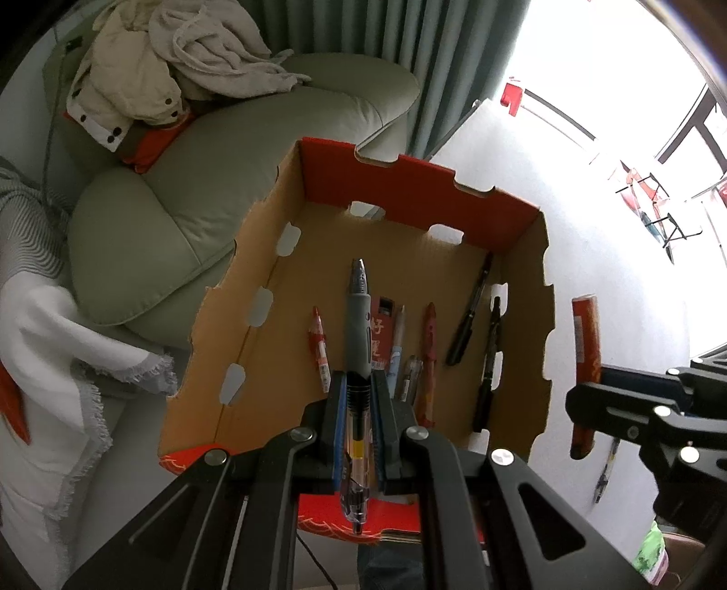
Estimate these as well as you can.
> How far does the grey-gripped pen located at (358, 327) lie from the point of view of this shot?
4.5 inches
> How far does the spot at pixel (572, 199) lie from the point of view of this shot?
13.8 inches
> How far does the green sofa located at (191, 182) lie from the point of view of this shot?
16.1 inches
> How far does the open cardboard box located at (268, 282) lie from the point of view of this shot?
9.9 inches
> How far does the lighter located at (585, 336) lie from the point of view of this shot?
3.3 inches
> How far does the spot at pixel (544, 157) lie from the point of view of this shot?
15.1 inches
